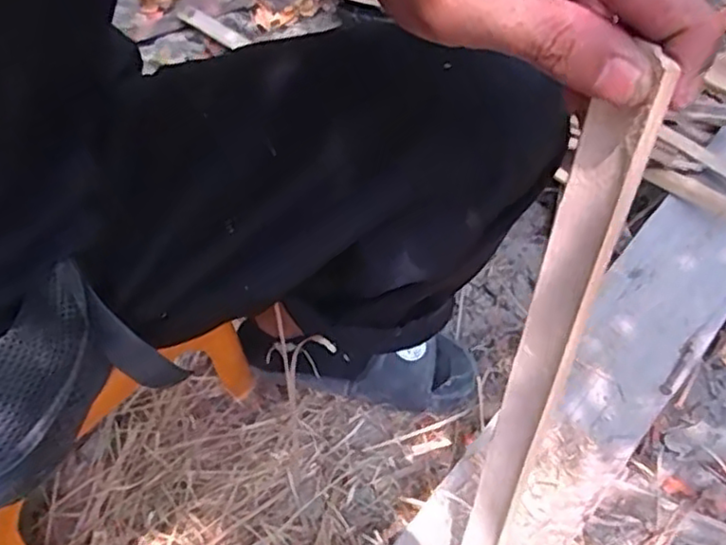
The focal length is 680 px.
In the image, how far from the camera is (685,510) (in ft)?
2.158

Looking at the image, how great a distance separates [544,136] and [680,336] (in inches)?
14.64

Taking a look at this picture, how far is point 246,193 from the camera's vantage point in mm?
372

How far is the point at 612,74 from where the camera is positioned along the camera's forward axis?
0.195 meters

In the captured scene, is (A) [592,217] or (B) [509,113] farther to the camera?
(B) [509,113]

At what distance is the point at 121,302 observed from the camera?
1.279 feet

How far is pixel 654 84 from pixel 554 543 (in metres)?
0.422

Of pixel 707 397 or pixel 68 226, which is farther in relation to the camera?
pixel 707 397

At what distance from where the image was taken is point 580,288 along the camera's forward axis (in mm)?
251

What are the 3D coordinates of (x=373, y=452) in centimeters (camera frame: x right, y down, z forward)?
(1.1, 18.2, 68.3)

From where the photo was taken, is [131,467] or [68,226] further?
[131,467]

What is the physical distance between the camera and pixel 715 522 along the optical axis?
646 millimetres

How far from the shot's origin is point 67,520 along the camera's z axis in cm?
62.7

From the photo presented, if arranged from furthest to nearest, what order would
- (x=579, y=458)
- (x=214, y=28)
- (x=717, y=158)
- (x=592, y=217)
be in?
(x=214, y=28), (x=717, y=158), (x=579, y=458), (x=592, y=217)

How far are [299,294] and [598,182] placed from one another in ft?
1.084

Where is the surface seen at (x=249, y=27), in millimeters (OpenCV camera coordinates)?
(-188, -404, 1154)

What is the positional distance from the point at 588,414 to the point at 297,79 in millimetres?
381

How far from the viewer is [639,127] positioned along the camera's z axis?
198mm

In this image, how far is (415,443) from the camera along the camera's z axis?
67.9 cm

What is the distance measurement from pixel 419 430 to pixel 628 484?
21.3 cm

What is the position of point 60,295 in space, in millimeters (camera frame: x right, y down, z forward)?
(-163, 13, 367)

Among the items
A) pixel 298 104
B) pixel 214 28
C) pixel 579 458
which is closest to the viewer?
pixel 298 104

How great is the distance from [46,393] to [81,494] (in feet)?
1.152
